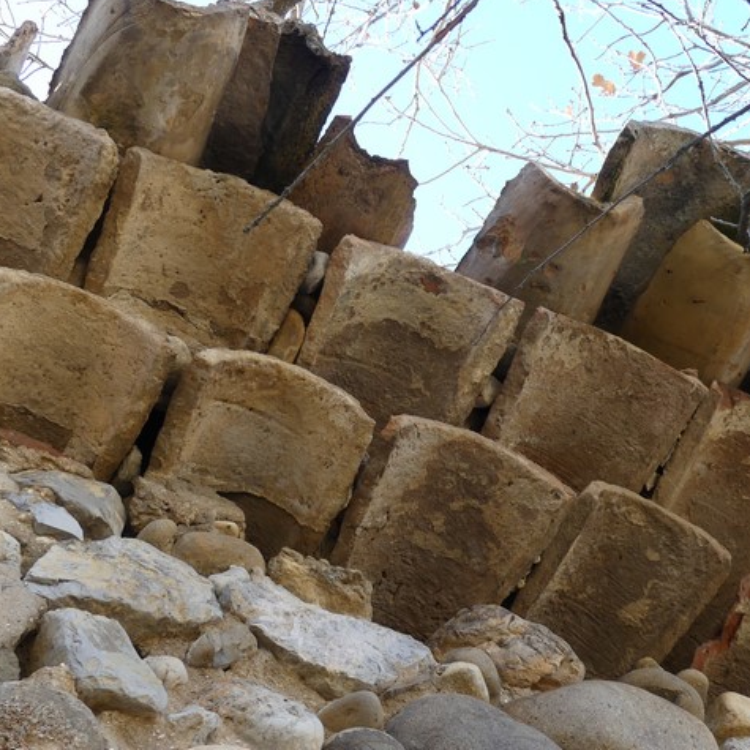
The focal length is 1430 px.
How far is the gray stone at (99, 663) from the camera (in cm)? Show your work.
Endpoints: (41, 619), (167, 709)
Actual size ~ 27.0 cm
Apparent size = sqrt((167 - 41)**2 + (709 - 619)**2) = 155 px
Distance = focal length * actual size / apparent size = 1430 * 27.0 / 155 = 249.1 cm
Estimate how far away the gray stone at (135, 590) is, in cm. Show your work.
Endpoints: (44, 552), (216, 622)
Actual size ~ 36.8 cm
Apparent size = sqrt((216 - 44)**2 + (622 - 552)**2) = 186 px
Distance = focal length * actual size / apparent size = 1430 * 36.8 / 186 = 282.9 cm
